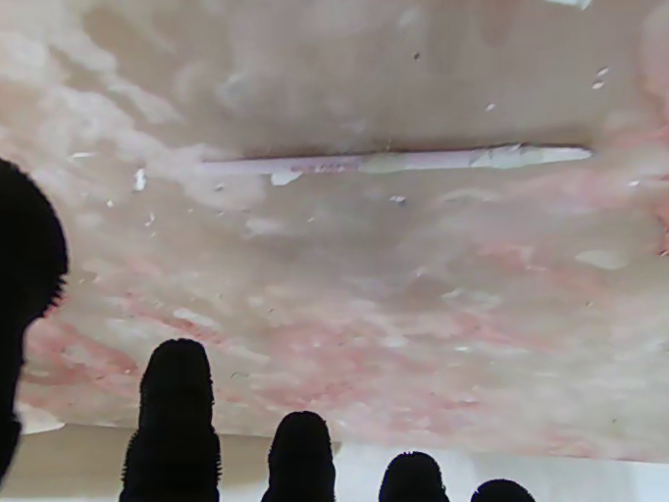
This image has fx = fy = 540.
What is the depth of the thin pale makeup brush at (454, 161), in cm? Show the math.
Physical size: about 14.2 cm
Edge pixels: (218, 174), (591, 154)
Size in the image = sqrt((591 - 218)^2 + (174 - 154)^2) = 374 px
Depth = focal length * physical size / size in the image = 540 * 14.2 / 374 = 20.5 cm
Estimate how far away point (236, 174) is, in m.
0.229
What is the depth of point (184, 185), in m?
0.242
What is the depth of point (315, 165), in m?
0.216
